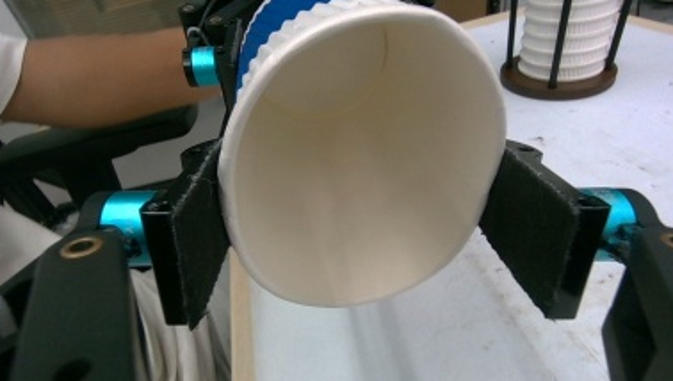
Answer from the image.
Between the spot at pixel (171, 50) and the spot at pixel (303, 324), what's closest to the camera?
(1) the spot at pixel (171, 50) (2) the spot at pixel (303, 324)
2

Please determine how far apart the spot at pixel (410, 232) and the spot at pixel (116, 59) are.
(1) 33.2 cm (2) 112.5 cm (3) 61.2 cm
1

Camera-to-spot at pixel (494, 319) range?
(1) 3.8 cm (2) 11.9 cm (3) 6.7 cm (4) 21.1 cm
4

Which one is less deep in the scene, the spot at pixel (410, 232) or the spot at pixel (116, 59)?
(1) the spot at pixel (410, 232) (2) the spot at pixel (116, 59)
1

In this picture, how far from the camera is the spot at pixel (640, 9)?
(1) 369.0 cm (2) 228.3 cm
2

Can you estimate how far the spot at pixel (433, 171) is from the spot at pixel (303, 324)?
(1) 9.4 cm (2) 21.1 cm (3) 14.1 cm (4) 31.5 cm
3

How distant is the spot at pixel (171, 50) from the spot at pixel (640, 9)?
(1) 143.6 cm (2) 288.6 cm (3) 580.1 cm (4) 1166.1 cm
2

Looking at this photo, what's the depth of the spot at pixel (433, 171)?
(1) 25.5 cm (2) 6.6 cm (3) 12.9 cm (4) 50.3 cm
3

